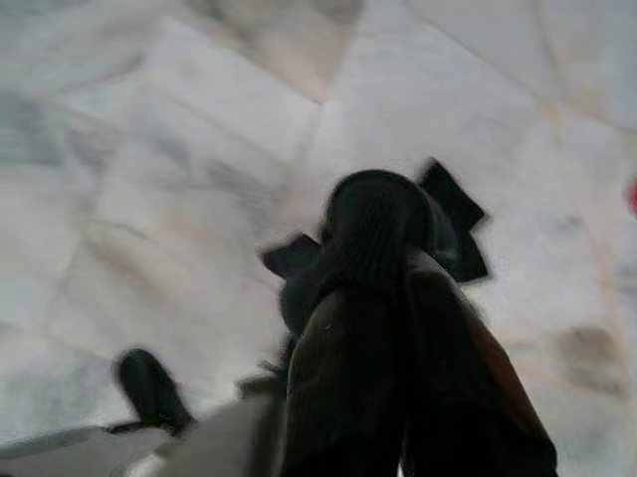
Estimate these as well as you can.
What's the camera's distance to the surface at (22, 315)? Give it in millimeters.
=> 642
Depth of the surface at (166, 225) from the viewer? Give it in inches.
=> 25.5
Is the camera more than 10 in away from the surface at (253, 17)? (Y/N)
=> Y
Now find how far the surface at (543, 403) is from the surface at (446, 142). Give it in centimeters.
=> 43.6
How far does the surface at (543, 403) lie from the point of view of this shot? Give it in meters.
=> 0.623
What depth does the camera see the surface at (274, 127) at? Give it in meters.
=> 0.656
